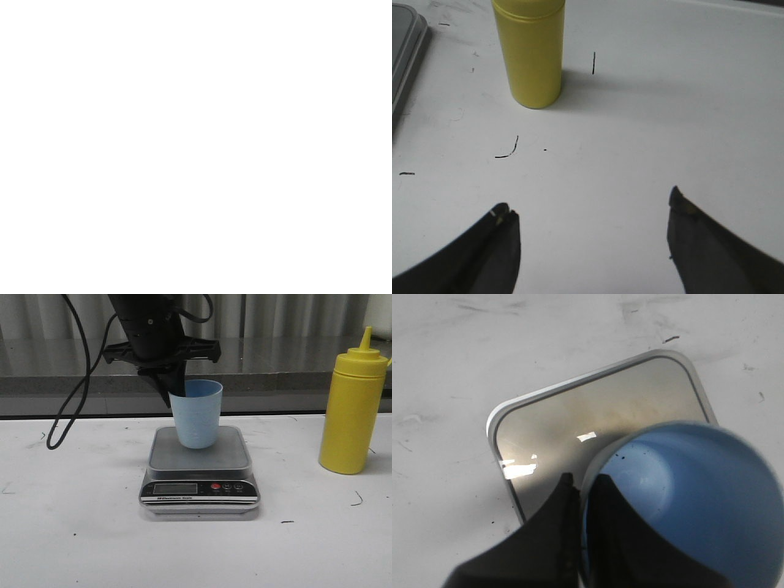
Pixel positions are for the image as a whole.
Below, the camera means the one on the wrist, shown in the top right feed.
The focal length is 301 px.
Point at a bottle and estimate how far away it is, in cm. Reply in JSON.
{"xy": [529, 55], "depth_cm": 28.7}
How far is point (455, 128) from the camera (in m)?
0.353
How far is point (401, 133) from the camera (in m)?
0.342
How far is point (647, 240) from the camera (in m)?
0.322
